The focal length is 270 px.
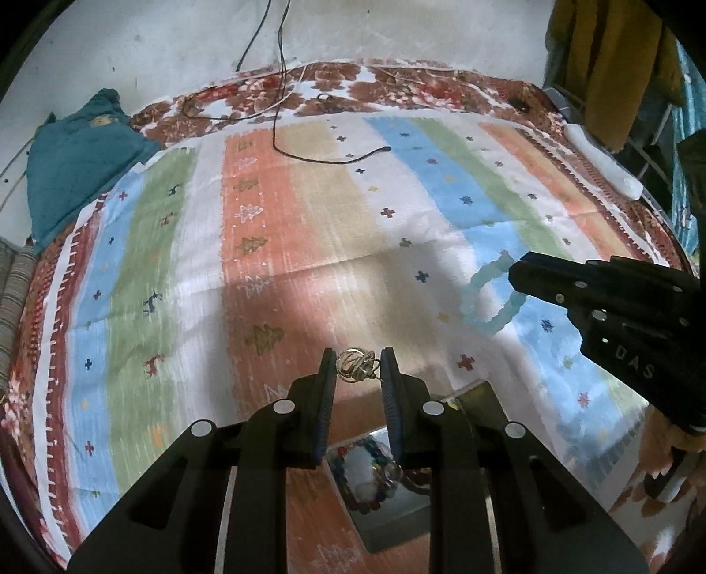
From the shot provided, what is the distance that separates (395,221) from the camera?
36.2 centimetres

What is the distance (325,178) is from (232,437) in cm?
40.6

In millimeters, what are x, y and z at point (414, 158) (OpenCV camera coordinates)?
(107, -248, 458)

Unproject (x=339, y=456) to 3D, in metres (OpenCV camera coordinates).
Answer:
(-0.015, 0.143, 0.204)

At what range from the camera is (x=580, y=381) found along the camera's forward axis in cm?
24.6

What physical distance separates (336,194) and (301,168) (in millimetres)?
96

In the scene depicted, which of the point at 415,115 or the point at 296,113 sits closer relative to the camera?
the point at 296,113

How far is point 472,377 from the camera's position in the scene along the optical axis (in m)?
0.253

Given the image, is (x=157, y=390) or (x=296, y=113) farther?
(x=296, y=113)

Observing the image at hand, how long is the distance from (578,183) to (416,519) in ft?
2.790

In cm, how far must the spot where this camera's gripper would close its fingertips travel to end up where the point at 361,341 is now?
14.0

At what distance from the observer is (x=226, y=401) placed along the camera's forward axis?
0.221m

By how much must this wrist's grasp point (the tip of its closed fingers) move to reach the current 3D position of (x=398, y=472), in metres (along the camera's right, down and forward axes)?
(0.036, 0.125, 0.069)

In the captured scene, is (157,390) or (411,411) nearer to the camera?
(411,411)

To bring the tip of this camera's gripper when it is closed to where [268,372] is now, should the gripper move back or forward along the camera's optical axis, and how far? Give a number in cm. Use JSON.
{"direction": "forward", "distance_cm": 11.1}

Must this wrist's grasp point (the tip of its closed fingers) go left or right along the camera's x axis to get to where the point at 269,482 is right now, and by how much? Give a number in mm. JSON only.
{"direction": "left", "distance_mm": 20}

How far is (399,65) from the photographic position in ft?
2.260

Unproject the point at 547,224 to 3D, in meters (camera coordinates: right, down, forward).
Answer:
(0.350, -0.123, 0.402)

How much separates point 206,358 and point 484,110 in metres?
0.982

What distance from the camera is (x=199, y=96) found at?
56.4 cm

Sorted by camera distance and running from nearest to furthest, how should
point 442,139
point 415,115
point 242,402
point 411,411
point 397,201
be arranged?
point 411,411, point 242,402, point 397,201, point 442,139, point 415,115

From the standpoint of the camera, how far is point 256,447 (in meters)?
0.060

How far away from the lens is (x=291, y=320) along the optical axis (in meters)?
0.275

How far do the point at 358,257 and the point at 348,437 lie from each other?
0.203 metres

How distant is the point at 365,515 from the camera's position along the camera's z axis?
0.576ft

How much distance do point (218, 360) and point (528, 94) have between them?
4.237ft

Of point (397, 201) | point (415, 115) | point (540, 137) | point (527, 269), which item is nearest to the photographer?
point (527, 269)
